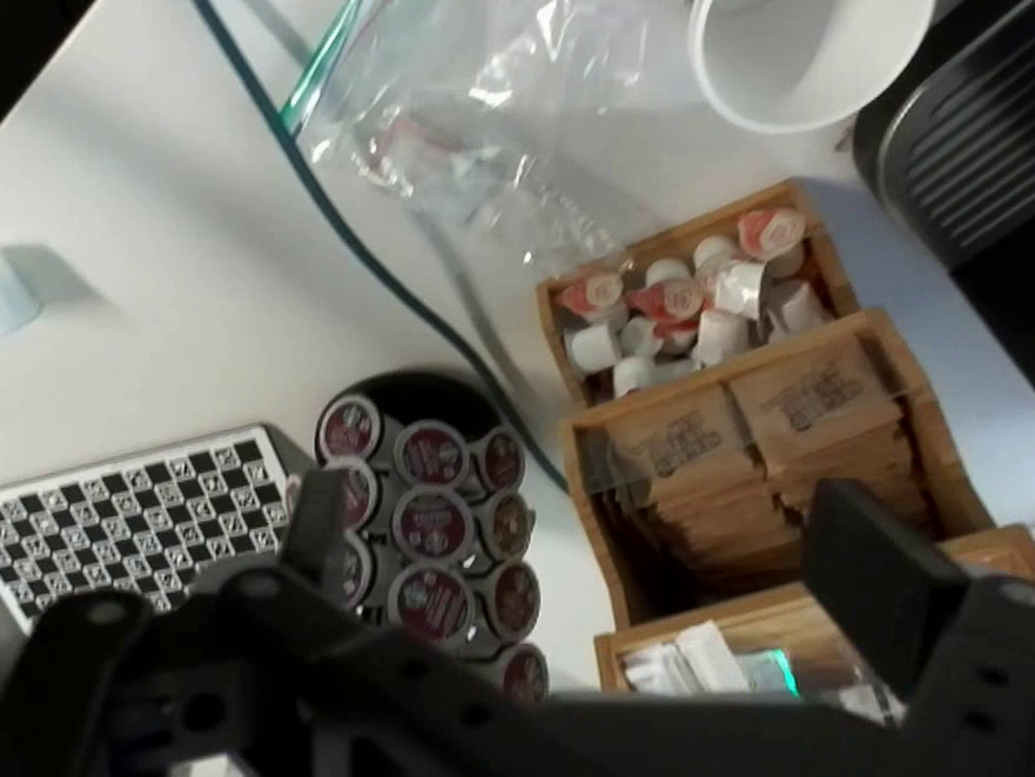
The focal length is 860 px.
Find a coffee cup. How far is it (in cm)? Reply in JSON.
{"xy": [811, 58], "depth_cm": 38.9}
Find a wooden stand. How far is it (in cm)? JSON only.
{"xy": [946, 457], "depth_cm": 38.2}
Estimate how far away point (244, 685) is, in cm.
11.4
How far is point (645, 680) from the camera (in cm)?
36.4
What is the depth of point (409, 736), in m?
0.08
